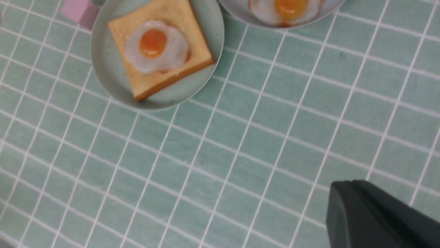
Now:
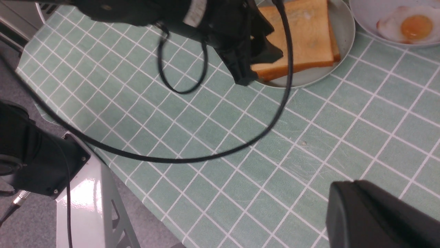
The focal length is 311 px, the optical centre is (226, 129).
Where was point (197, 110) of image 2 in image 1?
[73, 147]
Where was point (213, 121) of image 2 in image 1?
[96, 157]
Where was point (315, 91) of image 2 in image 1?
[200, 100]
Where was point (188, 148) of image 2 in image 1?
[76, 196]
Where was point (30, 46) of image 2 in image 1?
out of view
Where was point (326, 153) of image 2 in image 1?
[225, 170]
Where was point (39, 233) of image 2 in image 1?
out of view
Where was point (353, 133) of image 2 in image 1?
[247, 142]
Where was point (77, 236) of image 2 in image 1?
out of view
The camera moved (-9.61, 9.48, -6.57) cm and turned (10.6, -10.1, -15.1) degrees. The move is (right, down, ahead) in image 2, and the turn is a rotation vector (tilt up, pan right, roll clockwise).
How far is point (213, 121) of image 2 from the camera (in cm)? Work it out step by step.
In image 1: (96, 157)
Lens distortion: small
Without the rotation = (96, 157) rotated by (-10.6, 10.1, 15.1) degrees = (144, 186)
Parallax in x = 144 − 213 = -69 px
Pixels from centre = 144 − 226 = -82 px
Depth = (focal length × move right − pixels from centre × move ahead) ÷ parallax = (311 × (-9.61) − (-82) × (-6.57)) ÷ (-69) = (-2988.71 − 538.74) ÷ (-69) = -3527.45 ÷ (-69) = 51.1 cm
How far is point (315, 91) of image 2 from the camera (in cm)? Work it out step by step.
In image 1: (200, 100)
Lens distortion: small
Without the rotation = (200, 100) rotated by (-10.6, 10.1, 15.1) degrees = (255, 159)
Parallax in y = 159 − 91 = 68 px
Pixels from centre = 159 − 129 = 30 px
Depth = (focal length × move down − pixels from centre × move ahead) ÷ parallax = (311 × 9.48 − 30 × (-6.57)) ÷ 68 = (2948.28 − (-197.1)) ÷ 68 = 3145.38 ÷ 68 = 46.3 cm
